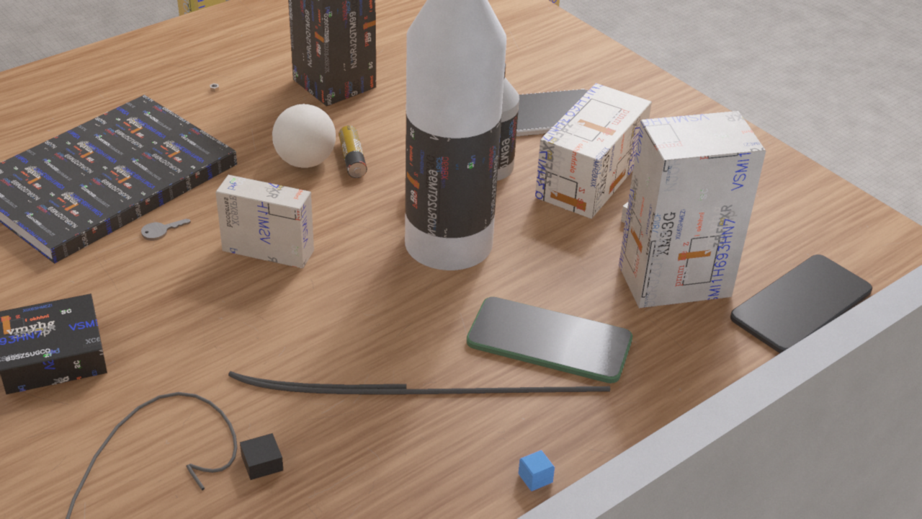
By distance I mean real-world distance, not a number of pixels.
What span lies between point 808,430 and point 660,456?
0.120m

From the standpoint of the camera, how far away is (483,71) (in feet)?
3.521

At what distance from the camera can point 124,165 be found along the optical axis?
50.82 inches

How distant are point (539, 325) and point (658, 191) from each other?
165 mm

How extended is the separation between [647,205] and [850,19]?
2.626m

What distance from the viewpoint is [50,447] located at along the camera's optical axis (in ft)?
3.341

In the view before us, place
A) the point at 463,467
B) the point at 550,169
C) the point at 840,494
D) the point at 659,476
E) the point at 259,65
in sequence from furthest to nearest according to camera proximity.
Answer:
the point at 259,65 > the point at 550,169 > the point at 463,467 > the point at 840,494 > the point at 659,476

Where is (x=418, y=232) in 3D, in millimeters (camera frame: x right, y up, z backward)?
(-40, 26, -1193)

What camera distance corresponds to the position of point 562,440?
1.044m

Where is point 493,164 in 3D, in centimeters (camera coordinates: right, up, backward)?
(3.0, 8.8, -115.6)

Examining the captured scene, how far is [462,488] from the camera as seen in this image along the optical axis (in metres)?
1.001

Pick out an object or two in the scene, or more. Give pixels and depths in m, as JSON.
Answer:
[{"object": "key", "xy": [160, 229], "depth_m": 1.235}]

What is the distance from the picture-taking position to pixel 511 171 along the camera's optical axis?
4.374 feet

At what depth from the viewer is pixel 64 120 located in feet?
4.535

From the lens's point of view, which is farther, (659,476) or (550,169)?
(550,169)

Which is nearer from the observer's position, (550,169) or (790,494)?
(790,494)

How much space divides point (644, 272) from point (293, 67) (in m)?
0.528

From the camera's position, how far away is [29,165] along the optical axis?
1.285m
